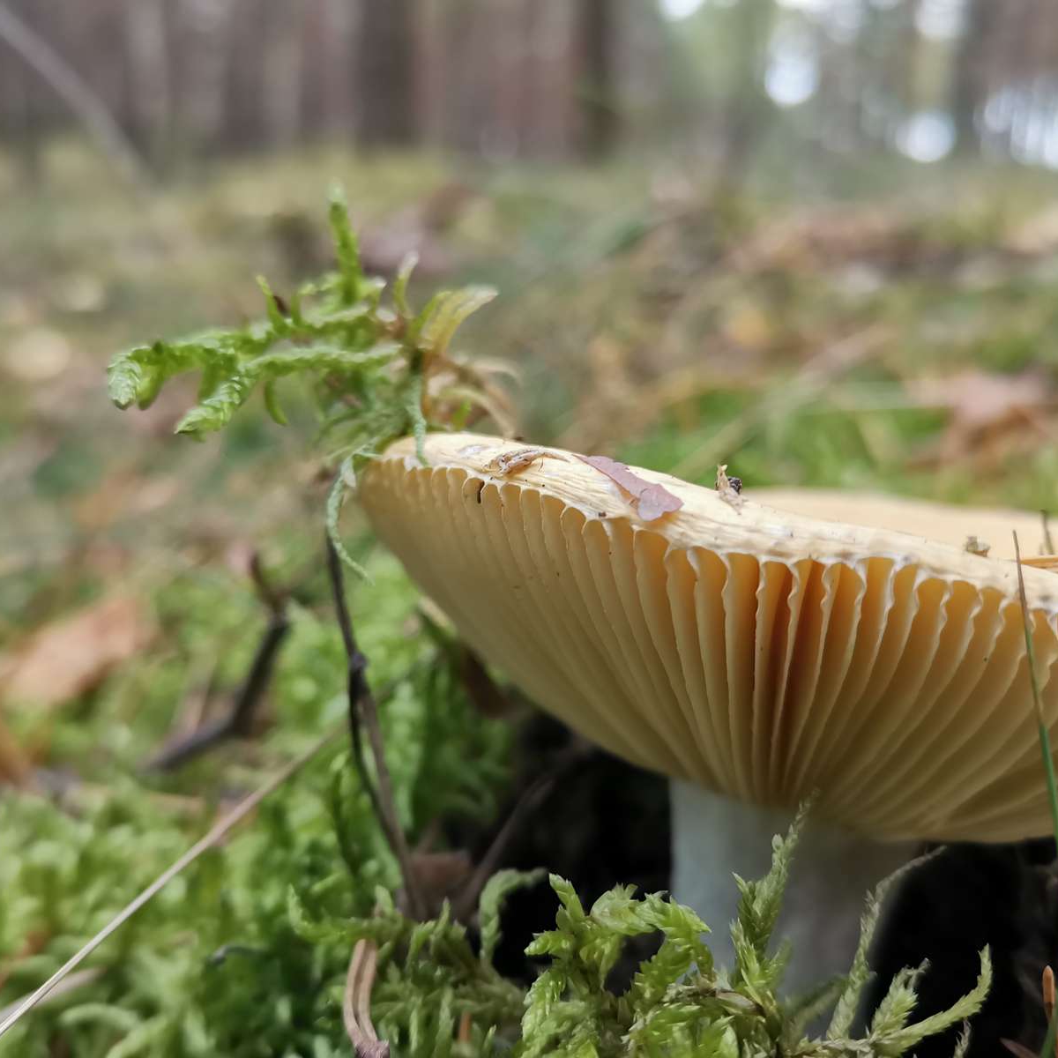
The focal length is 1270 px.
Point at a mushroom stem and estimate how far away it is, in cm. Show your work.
Pixel: (808, 886)
Edges: (675, 827), (859, 917)
Apparent size = √((859 - 675)² + (917 - 827)²) = 205 px
True size ≈ 1.9 cm
Depth = focal length · true size / apparent size = 1270 · 1.9 / 205 = 11.8 cm
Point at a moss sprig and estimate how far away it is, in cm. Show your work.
Pixel: (337, 363)
Edges: (108, 377), (486, 374)
Apparent size = √((486 - 108)² + (377 - 374)²) = 378 px
True size ≈ 3.3 cm
Depth = focal length · true size / apparent size = 1270 · 3.3 / 378 = 11.1 cm
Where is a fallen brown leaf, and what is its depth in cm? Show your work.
Pixel: (78, 652)
Edges: (8, 696), (142, 614)
Apparent size = √((142 - 8)² + (696 - 614)²) = 157 px
True size ≈ 2.6 cm
Depth = focal length · true size / apparent size = 1270 · 2.6 / 157 = 21.0 cm
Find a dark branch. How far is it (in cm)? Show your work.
Pixel: (372, 733)
Edges: (326, 540), (411, 916)
Apparent size = √((411 - 326)² + (916 - 540)²) = 385 px
True size ≈ 3.4 cm
Depth = focal length · true size / apparent size = 1270 · 3.4 / 385 = 11.2 cm
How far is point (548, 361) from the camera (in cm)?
25.5
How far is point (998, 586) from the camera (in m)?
0.080
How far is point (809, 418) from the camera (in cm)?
24.1
